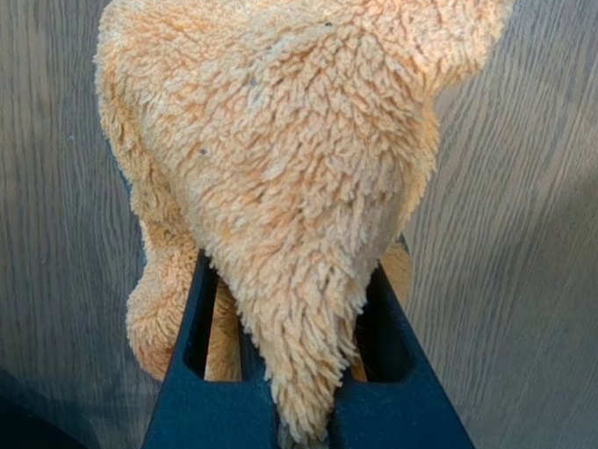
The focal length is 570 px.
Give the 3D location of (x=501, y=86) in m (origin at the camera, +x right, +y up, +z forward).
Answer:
(0.144, 0.100, 0.424)

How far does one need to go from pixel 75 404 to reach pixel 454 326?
35.1cm

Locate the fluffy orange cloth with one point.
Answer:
(303, 109)

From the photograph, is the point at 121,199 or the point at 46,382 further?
the point at 46,382

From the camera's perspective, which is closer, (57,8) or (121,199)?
(57,8)

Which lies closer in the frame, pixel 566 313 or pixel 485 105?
pixel 485 105

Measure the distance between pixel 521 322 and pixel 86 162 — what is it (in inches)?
15.50

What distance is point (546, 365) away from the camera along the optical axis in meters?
0.545

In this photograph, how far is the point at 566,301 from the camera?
514 millimetres

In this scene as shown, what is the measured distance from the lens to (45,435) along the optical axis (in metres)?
0.472

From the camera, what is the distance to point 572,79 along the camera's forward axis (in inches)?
16.92

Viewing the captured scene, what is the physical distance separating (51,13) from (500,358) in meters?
0.472

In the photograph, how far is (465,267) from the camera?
19.17 inches

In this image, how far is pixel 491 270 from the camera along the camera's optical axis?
0.491 meters

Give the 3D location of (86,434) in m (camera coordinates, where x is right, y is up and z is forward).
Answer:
(-0.205, -0.201, 0.516)

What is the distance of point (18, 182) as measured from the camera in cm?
40.8

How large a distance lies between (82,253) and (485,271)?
0.334 m

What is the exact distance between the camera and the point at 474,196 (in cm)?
45.9
